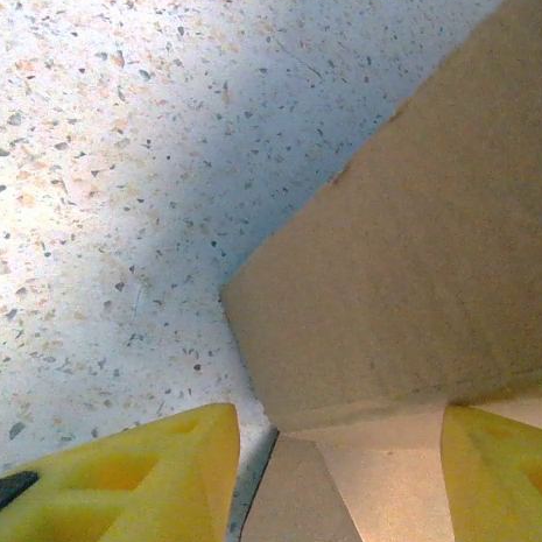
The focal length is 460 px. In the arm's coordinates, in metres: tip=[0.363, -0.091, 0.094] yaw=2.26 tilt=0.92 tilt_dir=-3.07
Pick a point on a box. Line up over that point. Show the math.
Box: pixel (502, 253)
Where the gripper would land: (196, 405)
Gap right in the image ≈ 0.004 m
Gap up in the image ≈ 0.030 m
Image right, in the arm's axes = (cos(yaw), sin(yaw)) = (cos(2.26), sin(2.26)) = (-0.636, 0.772)
Image up, in the arm's axes = (-sin(yaw), cos(yaw)) = (-0.772, -0.636)
Move = gap right × image right + gap up × image up = 0.004 × (-0.636, 0.772) + 0.030 × (-0.772, -0.636) = (-0.026, -0.016) m
Target = tip + move = (0.363, -0.091) + (-0.026, -0.016) = (0.337, -0.107) m
Distance to move = √((-0.026)² + (-0.016)²) = 0.031 m
Lined up before moving (within 0.02 m)? 0.031 ≥ 0.02, so no
